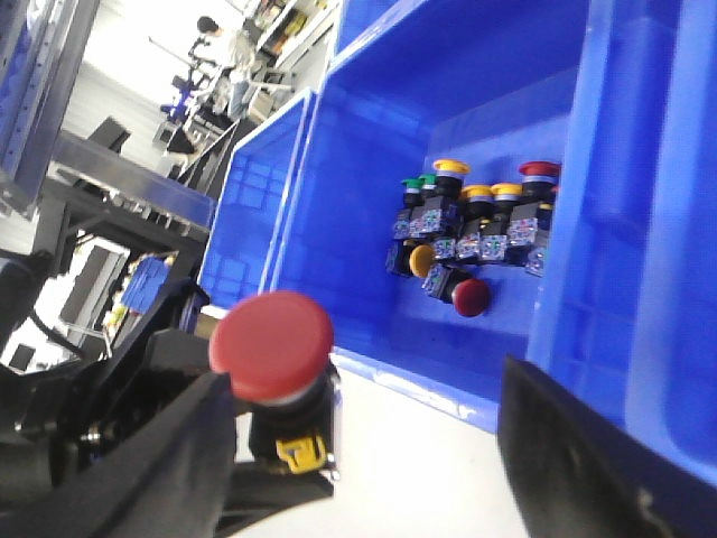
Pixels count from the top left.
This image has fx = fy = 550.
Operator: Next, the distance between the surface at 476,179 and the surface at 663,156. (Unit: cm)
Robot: 39 cm
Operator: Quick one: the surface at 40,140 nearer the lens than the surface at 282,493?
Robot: no
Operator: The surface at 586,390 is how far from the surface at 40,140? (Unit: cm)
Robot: 92 cm
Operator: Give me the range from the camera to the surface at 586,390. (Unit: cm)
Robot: 26 cm
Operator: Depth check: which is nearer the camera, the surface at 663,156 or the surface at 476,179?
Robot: the surface at 663,156
